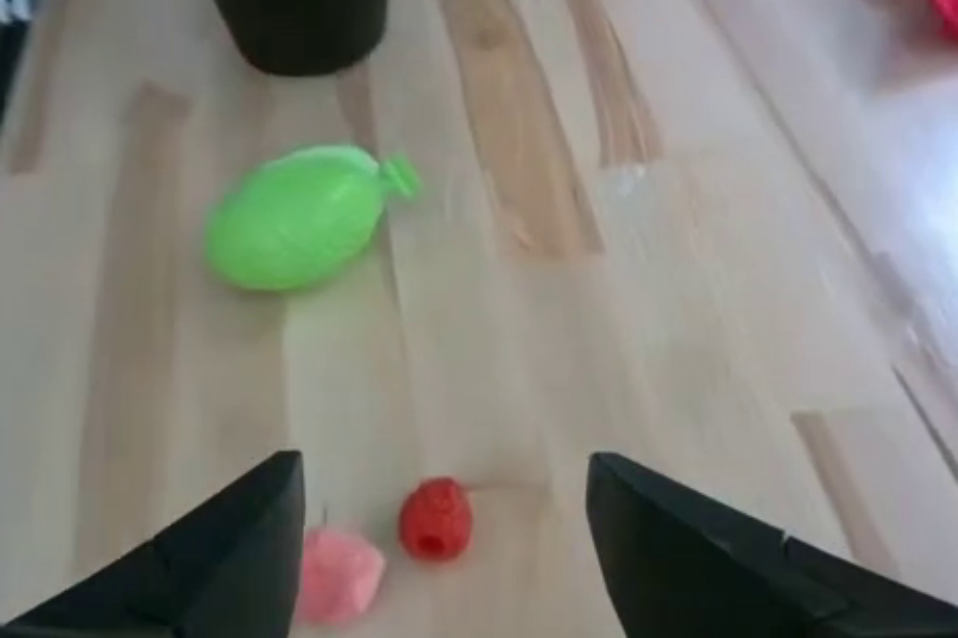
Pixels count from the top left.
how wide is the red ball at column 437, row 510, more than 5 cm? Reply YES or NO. NO
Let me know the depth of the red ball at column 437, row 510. 20.8 cm
